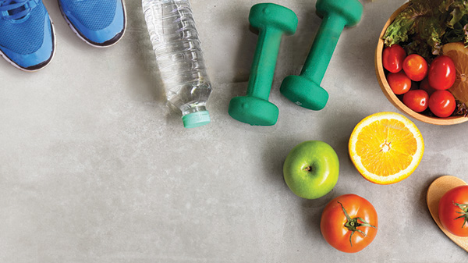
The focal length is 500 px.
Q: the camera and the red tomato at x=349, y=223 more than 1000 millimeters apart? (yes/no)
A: no
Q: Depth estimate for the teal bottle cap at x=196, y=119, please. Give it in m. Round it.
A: 0.58 meters
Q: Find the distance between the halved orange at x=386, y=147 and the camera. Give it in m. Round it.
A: 0.57 meters
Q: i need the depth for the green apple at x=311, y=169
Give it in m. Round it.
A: 0.57 meters
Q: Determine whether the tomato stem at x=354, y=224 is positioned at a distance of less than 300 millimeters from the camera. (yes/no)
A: no
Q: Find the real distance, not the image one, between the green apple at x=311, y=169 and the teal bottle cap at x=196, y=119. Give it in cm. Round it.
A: 14 centimeters
